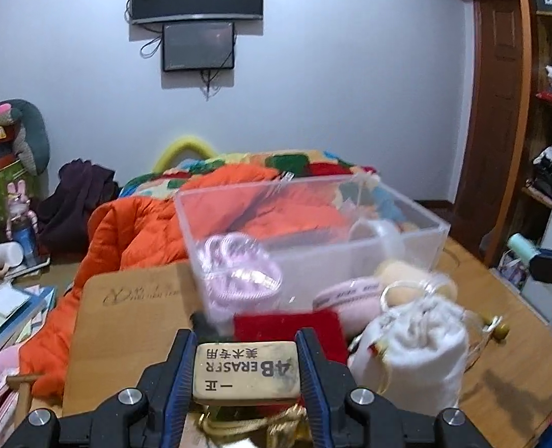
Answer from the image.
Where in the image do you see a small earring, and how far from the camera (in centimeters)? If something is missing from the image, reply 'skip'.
skip
Looking at this photo, would you say the spot at pixel column 484, row 143 is nearer to the camera than the spot at pixel column 430, row 411? True or false?
False.
I want to know how far the spot at pixel column 383, row 187 is from the camera. [centimeters]
38.5 cm.
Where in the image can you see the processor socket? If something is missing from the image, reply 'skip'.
skip
Distance from camera: which is greater, the wooden table at column 126, row 316 or the spot at pixel column 391, row 60? If something is missing from the image, reply 'skip'.
The spot at pixel column 391, row 60.
